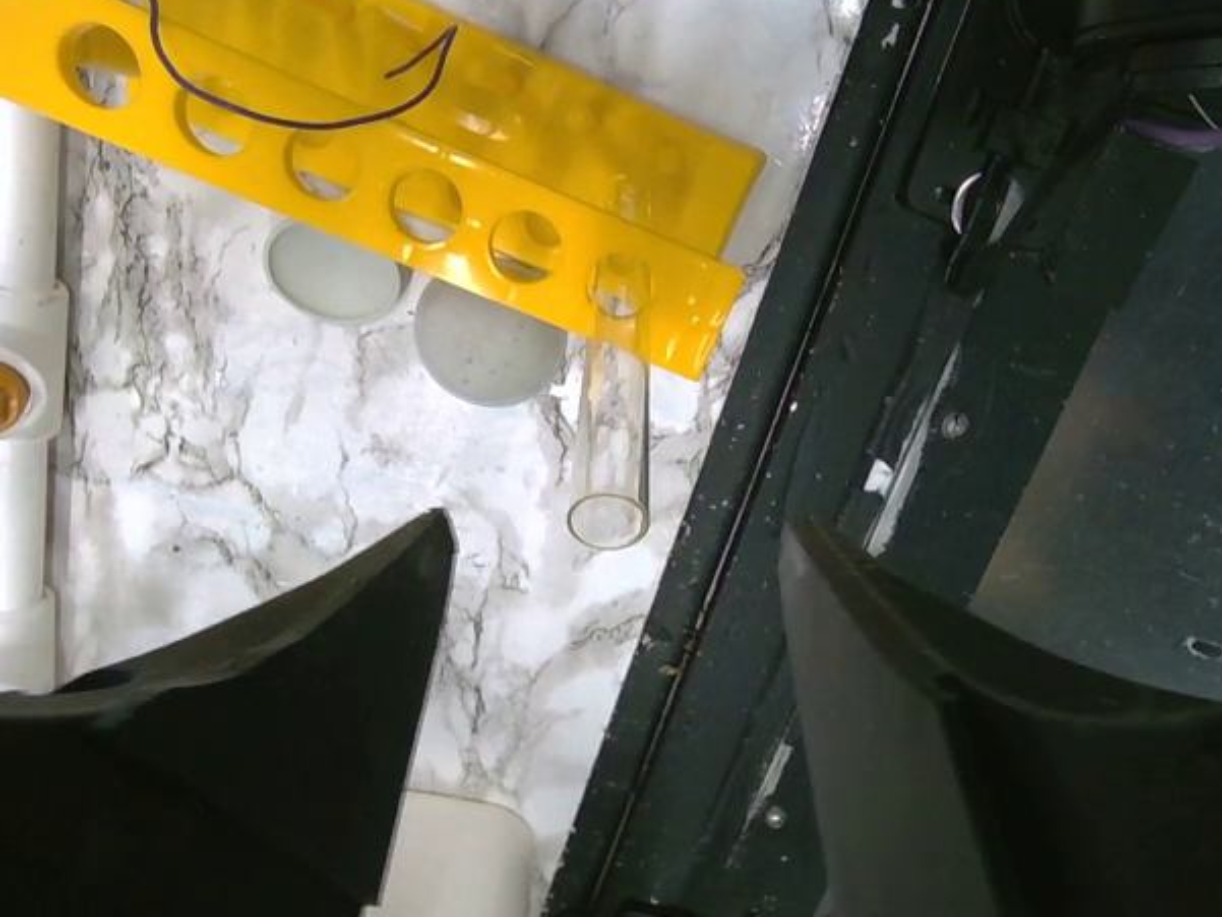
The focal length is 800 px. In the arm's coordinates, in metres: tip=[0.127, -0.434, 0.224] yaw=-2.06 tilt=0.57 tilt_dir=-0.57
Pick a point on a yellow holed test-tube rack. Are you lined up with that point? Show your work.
Yellow holed test-tube rack: pixel (251, 17)
Where the gripper would land: (616, 339)
Offset right in the picture ≈ -0.131 m
Offset up in the picture ≈ 0.123 m
Picture right, in the arm's axes = (cos(yaw), sin(yaw)) = (cos(-2.06), sin(-2.06)) = (-0.470, -0.883)
Picture up, in the arm's axes = (-sin(yaw), cos(yaw)) = (0.883, -0.470)
Move = offset right × picture right + offset up × picture up = -0.131 × (-0.470, -0.883) + 0.123 × (0.883, -0.470) = (0.170, 0.058) m
Goal = tip + move = (0.127, -0.434) + (0.170, 0.058) = (0.297, -0.376) m
Distance to move = √(0.170² + 0.058²) = 0.180 m
Lined up (within 0.02 m)? 0.180 ≥ 0.02, so no
